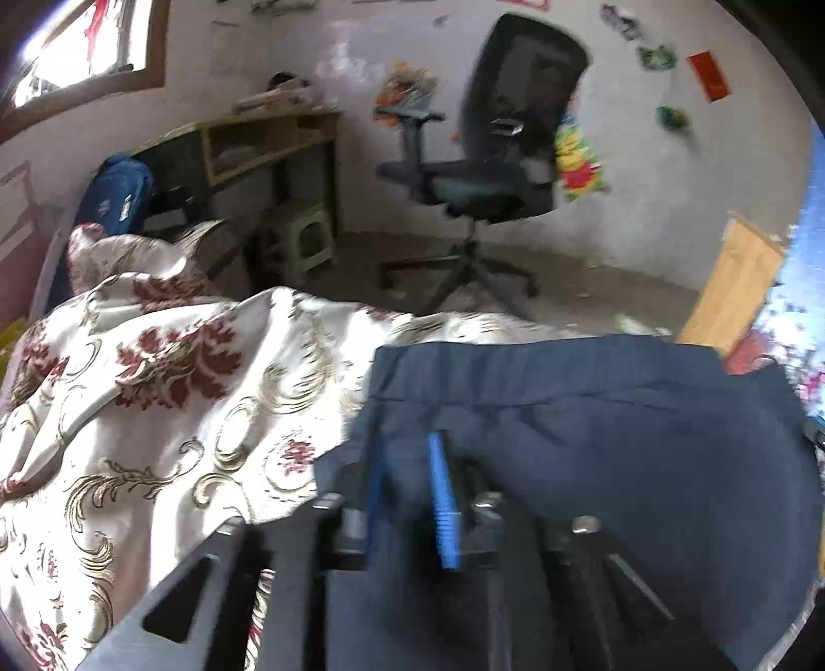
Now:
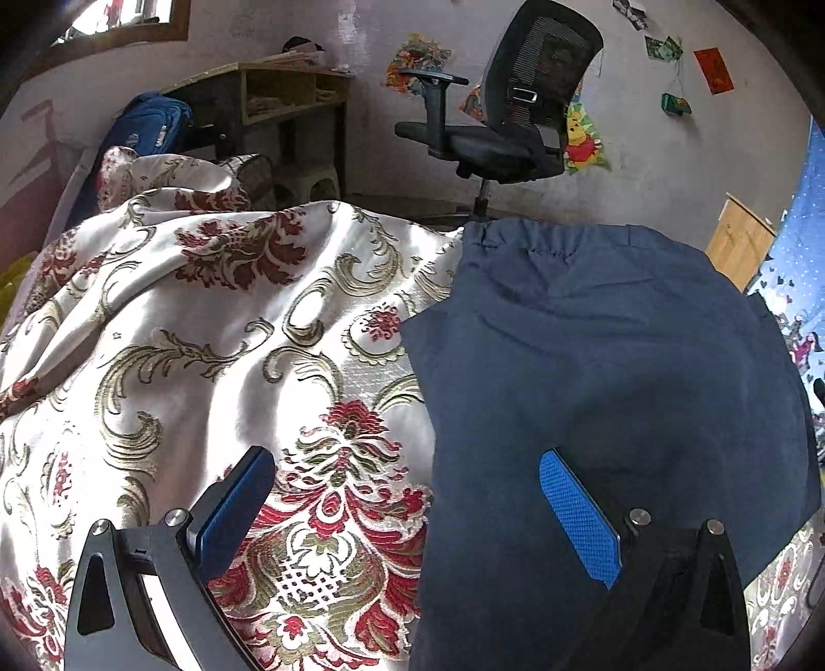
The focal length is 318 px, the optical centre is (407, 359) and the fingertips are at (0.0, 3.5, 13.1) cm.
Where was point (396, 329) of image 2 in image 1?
[310, 460]
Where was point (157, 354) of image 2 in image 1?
[104, 482]
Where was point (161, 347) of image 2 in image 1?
[107, 476]
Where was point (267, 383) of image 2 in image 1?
[197, 508]
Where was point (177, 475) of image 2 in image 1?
[129, 584]
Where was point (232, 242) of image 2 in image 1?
[158, 367]
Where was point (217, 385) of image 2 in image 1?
[156, 508]
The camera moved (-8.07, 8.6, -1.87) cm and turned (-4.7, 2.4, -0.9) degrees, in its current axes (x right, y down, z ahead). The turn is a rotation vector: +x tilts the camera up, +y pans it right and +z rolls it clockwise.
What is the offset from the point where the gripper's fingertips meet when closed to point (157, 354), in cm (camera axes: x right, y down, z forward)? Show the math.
Same point in image 1: (104, 482)
Lens distortion: too large to triangulate
Estimated depth ~ 16.7 cm
Right of the camera ~ -17.0 cm
Down from the camera ~ -0.4 cm
From the fingertips = (right, down, depth) - fingertips = (-17.0, -0.4, 16.7) - (0.0, 3.5, 13.1) = (-17.0, -3.9, 3.6) cm
Is that point where the fingertips would close? no
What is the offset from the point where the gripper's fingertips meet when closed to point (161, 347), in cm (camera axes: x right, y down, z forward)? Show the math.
Same point in image 1: (107, 476)
Lens distortion: too large to triangulate
Estimated depth ~ 17.1 cm
Right of the camera ~ -17.0 cm
Down from the camera ~ -0.9 cm
From the fingertips = (right, down, depth) - fingertips = (-17.0, -0.9, 17.1) - (0.0, 3.5, 13.1) = (-17.0, -4.4, 4.0) cm
Is that point where the fingertips would close? no
